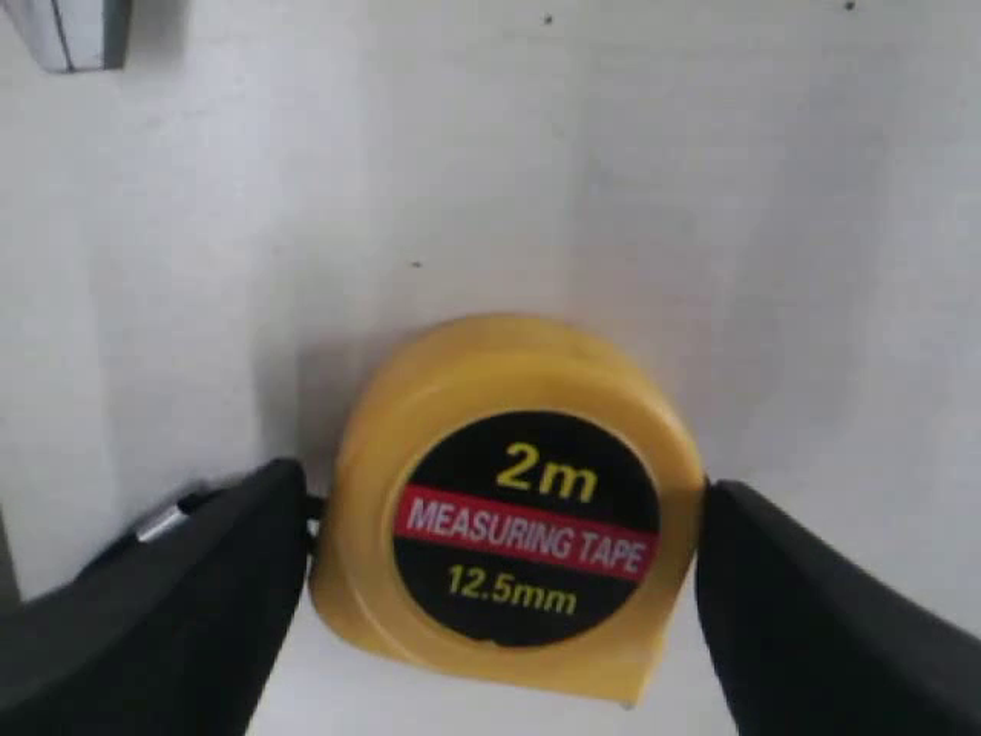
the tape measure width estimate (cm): 5.7
